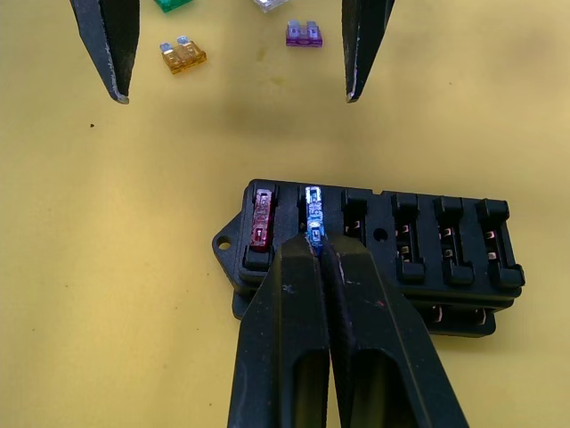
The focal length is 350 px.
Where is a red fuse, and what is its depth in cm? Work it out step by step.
Location: (262, 219)
Opposite edges: (258, 252), (266, 190)
Span in pixels = sqrt((266 - 258)**2 + (252 - 190)**2) = 63 px
Real span ~ 2.1 cm
Depth = focal length * real span / span in pixels = 350 * 2.1 / 63 = 11.7 cm
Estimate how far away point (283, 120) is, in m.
0.155
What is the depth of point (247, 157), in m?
0.146
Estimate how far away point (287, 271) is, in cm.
7.2
